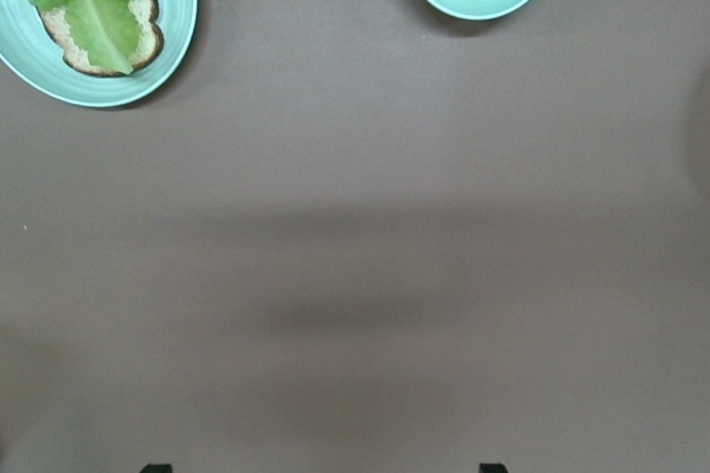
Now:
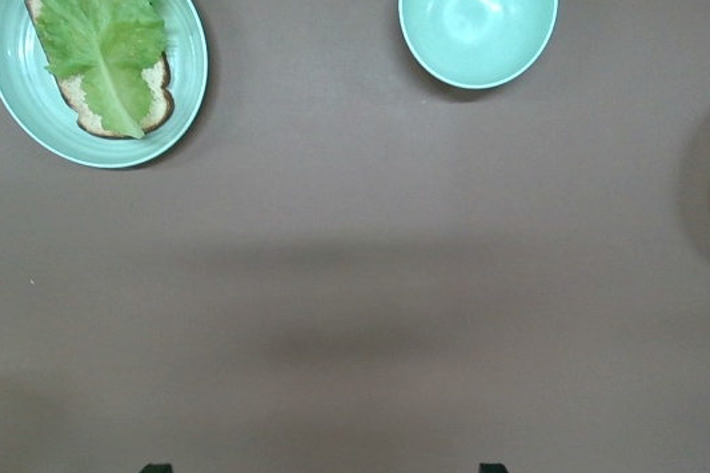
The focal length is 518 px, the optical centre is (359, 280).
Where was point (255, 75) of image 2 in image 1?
[247, 7]
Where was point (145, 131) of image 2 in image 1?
[135, 67]
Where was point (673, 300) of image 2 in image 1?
[674, 244]
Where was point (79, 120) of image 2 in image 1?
[64, 56]
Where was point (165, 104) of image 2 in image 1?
[154, 39]
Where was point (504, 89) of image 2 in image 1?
[507, 22]
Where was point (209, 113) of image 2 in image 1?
[201, 49]
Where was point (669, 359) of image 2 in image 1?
[668, 304]
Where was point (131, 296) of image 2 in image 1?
[126, 241]
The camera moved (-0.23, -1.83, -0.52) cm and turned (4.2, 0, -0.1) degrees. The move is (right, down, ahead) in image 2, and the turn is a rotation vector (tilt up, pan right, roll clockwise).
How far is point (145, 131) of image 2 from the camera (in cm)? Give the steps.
Same point in image 1: (135, 67)
Lens distortion: small
Without the rotation = (135, 67) rotated by (-4.2, 0, 0.1) degrees = (141, 110)
Shift in y = 110 - 131 = -21 px
Pixels from centre = 110 - 280 = -170 px
Depth = (focal length · move down - pixels from centre · move ahead) / shift = (518 · (-1.83) - (-170) · (-0.52)) / (-21) = (-947.94 - 88.4) / (-21) = -1036.34 / (-21) = 49.3 cm
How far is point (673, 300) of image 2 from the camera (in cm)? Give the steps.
Same point in image 1: (674, 244)
Lens distortion: small
Without the rotation = (674, 244) rotated by (-4.2, 0, 0.1) degrees = (673, 283)
Shift in y = 283 - 300 = -17 px
Pixels from centre = 283 - 280 = 3 px
Depth = (focal length · move down - pixels from centre · move ahead) / shift = (518 · (-1.83) - 3 · (-0.52)) / (-17) = (-947.94 - (-1.56)) / (-17) = -946.38 / (-17) = 55.7 cm
